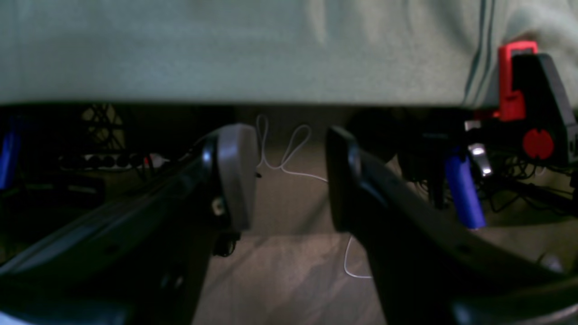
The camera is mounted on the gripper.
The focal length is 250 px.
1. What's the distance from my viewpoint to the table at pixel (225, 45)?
16.0cm
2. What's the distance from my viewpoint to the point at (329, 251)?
106.0cm
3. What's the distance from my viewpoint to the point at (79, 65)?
15.2cm
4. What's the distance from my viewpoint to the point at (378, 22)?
16.6cm
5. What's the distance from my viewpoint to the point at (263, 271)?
103.8cm
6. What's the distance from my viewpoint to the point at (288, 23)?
16.1cm
